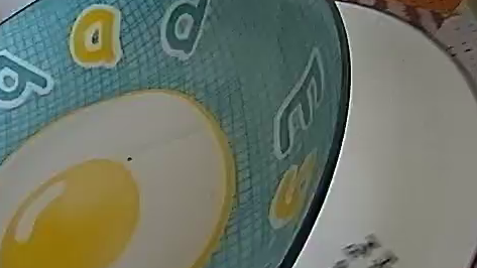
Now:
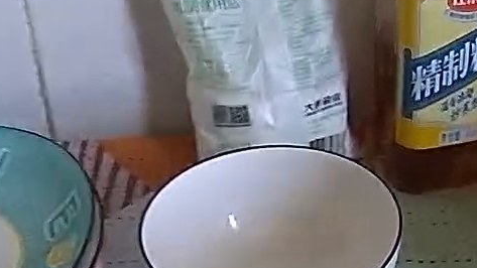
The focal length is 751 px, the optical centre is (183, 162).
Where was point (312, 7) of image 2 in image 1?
out of view
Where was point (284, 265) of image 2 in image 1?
out of view
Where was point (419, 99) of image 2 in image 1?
out of view
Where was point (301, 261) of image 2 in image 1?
out of view
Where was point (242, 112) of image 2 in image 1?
out of view
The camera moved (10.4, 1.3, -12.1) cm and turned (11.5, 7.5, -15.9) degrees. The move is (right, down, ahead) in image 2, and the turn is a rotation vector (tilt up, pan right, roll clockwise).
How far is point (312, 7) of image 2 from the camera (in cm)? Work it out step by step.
Same point in image 1: out of view, so can't triangulate
Estimated depth ~ 42.9 cm
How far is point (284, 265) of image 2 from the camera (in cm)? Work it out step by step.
Same point in image 1: out of view, so can't triangulate
Estimated depth ~ 37.1 cm
